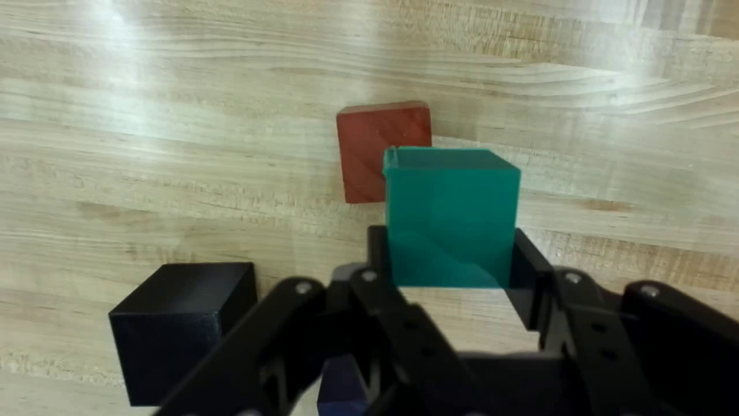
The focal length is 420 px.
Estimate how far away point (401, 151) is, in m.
0.180
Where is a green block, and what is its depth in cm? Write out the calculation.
Pixel: (453, 226)
Edge pixels: (385, 216), (515, 219)
Apparent span = √((515 − 385)² + (219 − 216)²) = 130 px
Real span ≈ 4.5 cm
Distance = focal length × real span / apparent span = 420 × 4.5 / 130 = 14.5 cm
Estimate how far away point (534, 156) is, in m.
0.272
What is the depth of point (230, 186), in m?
0.288
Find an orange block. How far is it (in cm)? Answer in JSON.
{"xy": [368, 130], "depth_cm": 22.0}
